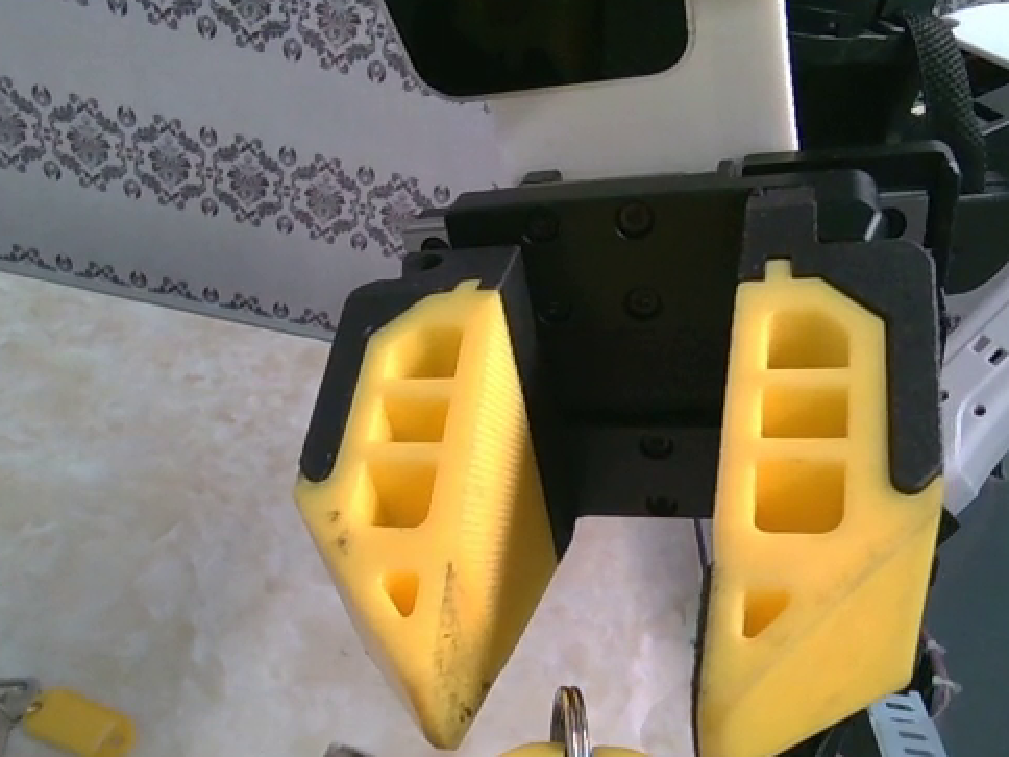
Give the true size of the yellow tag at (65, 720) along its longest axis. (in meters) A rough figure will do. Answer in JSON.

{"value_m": 0.05}

